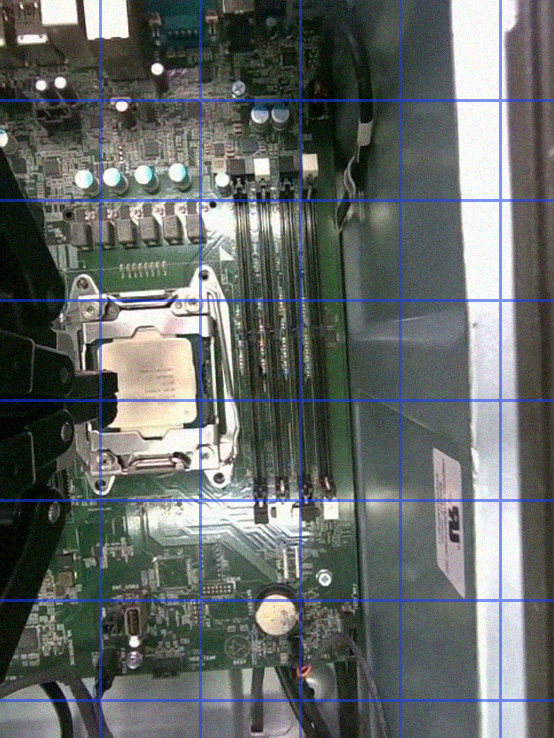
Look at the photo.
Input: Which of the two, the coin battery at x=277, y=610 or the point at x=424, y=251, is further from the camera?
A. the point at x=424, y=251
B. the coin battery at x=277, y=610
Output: B
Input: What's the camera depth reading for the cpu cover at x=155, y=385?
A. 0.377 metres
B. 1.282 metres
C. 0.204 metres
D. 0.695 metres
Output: C
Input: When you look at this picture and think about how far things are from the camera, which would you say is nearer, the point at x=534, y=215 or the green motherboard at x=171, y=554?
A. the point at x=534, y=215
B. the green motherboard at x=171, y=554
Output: A
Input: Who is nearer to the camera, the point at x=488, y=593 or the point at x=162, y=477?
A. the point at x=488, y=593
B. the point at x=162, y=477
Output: A
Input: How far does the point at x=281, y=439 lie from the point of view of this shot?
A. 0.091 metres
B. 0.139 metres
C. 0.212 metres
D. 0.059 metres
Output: C
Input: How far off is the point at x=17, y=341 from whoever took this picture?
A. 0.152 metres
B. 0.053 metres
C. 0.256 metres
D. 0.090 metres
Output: D
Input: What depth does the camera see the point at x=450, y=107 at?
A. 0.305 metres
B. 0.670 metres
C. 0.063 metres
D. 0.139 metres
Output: C
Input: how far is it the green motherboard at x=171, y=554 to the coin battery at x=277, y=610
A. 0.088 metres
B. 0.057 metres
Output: B
